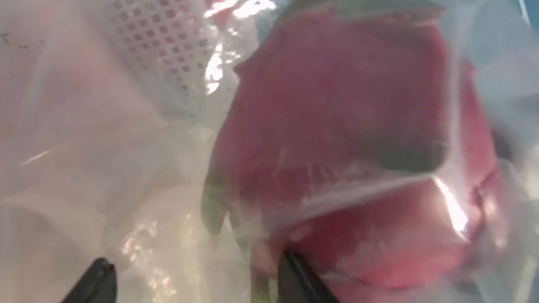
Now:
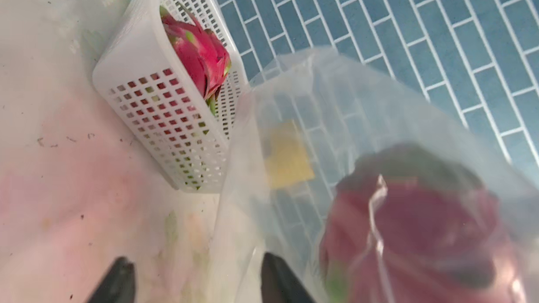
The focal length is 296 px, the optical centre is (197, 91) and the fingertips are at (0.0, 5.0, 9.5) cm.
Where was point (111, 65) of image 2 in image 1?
out of view
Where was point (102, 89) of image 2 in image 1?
out of view
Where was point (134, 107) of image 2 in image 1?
[126, 20]
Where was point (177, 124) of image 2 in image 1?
[174, 43]
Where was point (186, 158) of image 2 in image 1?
[182, 87]
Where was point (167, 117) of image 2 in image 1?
[163, 34]
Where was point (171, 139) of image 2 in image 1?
[167, 63]
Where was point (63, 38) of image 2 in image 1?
out of view
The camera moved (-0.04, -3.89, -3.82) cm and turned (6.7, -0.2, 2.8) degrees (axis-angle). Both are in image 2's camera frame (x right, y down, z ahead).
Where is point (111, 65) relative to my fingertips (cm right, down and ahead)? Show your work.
Same point in image 1: out of view, so can't triangulate
Depth by eye ~ 27.2 cm
Right of the camera = (x - centre x) * depth / focal length = (111 - 197) * 27.2 / 296 = -7.9 cm
Down from the camera = (y - centre y) * depth / focal length = (65 - 91) * 27.2 / 296 = -2.4 cm
Offset = (right, down, depth) - fingertips = (-7.9, -2.4, 27.2) - (0.0, 5.0, 9.5) = (-7.9, -7.4, 17.7) cm
Would the fingertips close on that exact spot? no
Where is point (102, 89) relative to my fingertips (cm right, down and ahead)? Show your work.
Same point in image 1: out of view, so can't triangulate
Depth by eye ~ 29.2 cm
Right of the camera = (x - centre x) * depth / focal length = (102 - 197) * 29.2 / 296 = -9.4 cm
Down from the camera = (y - centre y) * depth / focal length = (89 - 91) * 29.2 / 296 = -0.2 cm
Offset = (right, down, depth) - fingertips = (-9.4, -0.2, 29.2) - (0.0, 5.0, 9.5) = (-9.4, -5.2, 19.7) cm
Would the fingertips close on that exact spot? no
